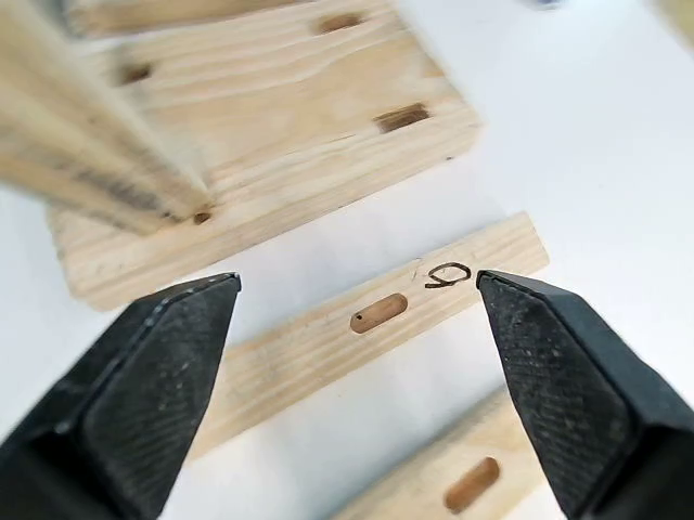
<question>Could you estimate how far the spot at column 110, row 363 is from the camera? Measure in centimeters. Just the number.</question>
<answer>5.4</answer>
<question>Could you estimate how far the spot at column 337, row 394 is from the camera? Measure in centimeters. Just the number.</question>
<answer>15.9</answer>
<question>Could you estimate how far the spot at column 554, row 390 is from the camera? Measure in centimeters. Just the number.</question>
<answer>6.5</answer>
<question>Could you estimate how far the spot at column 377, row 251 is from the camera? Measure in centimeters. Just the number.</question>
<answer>18.5</answer>
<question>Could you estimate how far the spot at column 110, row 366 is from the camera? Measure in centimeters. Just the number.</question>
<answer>5.4</answer>
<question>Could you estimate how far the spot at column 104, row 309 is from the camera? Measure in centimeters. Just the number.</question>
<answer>15.4</answer>
